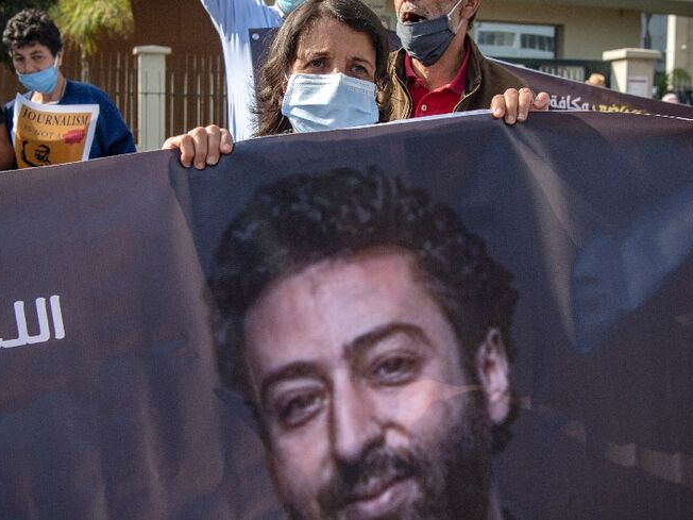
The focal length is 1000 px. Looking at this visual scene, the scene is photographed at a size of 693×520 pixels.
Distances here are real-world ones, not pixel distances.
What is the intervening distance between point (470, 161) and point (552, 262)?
1.08 ft

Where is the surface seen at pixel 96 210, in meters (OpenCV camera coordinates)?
(-0.59, -0.12, 2.34)

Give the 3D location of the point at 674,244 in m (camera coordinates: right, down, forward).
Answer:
(0.85, -0.04, 2.61)

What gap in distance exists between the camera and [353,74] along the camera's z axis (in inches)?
114

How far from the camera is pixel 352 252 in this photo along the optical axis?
2.45 metres

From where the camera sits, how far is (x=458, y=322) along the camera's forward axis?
2483mm

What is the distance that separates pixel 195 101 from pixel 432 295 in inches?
471

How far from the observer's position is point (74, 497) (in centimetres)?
226

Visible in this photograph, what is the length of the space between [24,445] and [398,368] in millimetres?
885

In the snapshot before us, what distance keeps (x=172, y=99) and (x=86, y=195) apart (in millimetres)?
11495

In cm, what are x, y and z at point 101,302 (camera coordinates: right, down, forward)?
(-57, 10, 231)

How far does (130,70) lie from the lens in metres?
13.7

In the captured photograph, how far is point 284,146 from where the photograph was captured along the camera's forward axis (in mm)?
2463

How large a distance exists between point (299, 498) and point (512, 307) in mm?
705

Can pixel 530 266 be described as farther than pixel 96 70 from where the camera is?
No

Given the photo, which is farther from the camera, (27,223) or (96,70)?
(96,70)

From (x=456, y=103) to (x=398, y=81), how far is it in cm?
22

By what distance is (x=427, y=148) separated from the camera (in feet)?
8.26

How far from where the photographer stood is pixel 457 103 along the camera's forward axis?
3177 mm

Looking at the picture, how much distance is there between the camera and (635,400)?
2.56 m
